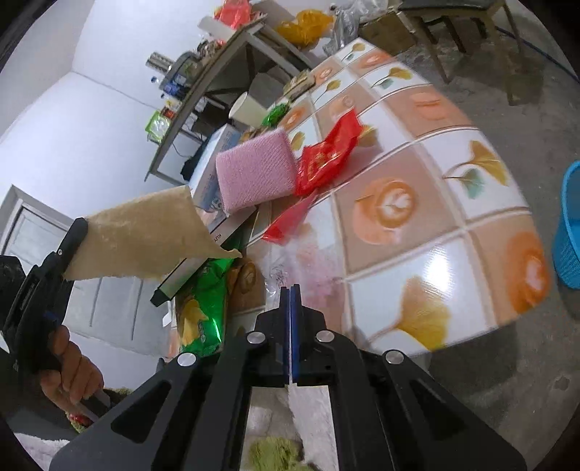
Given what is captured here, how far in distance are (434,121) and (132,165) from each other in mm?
2267

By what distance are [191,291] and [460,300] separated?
268 millimetres

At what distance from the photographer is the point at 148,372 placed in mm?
1390

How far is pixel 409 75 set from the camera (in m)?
0.21

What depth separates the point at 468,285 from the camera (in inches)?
3.95

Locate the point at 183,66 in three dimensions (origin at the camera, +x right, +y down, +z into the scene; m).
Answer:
(-0.533, -0.883, 0.800)

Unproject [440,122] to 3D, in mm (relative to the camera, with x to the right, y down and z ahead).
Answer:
(147, -112, 155)

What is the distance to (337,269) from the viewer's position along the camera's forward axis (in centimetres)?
18.5

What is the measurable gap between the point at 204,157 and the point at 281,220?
0.566 feet

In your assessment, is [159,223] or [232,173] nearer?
[159,223]

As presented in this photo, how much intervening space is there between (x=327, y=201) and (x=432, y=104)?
0.542 feet

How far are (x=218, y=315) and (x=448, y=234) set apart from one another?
0.22m

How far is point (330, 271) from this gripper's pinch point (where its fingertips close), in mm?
71

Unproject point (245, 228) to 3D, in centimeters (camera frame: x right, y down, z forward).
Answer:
(-6.3, -1.5, 33.9)

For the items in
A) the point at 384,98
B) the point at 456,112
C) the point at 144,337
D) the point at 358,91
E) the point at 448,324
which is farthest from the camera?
the point at 144,337

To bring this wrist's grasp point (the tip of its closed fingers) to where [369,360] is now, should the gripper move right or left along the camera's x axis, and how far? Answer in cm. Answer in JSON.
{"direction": "right", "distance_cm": 3.0}

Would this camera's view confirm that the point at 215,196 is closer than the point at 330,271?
No

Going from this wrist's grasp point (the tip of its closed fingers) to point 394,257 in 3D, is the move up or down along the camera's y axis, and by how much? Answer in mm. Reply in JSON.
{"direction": "up", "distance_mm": 23}

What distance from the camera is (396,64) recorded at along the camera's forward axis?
0.23m

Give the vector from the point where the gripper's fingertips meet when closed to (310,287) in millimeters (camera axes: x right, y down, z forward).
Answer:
(20, 8, 69)

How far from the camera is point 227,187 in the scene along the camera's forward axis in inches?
10.86

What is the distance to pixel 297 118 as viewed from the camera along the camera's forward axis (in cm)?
37.9

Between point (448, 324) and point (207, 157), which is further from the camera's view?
point (207, 157)

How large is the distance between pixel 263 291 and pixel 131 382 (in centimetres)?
200.1

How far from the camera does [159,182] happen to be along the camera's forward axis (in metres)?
1.81

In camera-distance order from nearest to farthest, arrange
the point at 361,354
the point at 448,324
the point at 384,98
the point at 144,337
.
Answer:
the point at 361,354 → the point at 448,324 → the point at 384,98 → the point at 144,337

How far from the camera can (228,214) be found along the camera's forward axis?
0.29m
